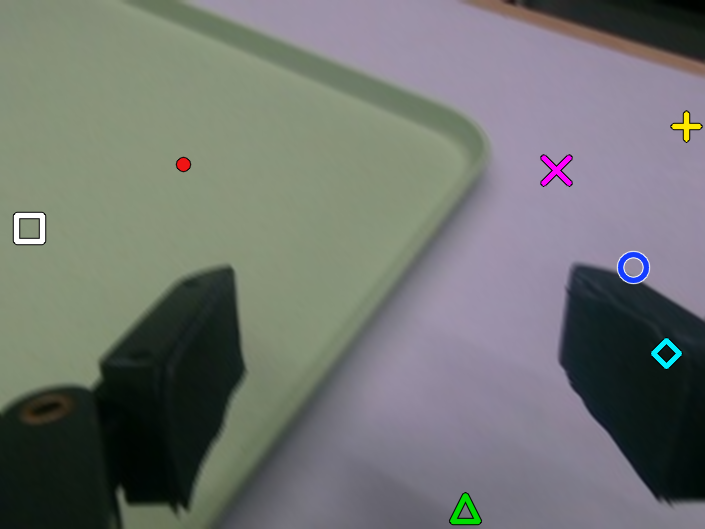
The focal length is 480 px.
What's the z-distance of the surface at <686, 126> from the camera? Around 288 millimetres
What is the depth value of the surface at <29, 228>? Around 176 millimetres
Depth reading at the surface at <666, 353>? Around 69 millimetres
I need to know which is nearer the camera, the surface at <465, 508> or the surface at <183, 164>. The surface at <465, 508>
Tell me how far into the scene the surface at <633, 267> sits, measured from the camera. Around 202 millimetres
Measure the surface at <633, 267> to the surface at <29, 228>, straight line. Around 240 millimetres
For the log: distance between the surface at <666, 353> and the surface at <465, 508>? Around 83 millimetres
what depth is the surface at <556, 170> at Around 242 millimetres
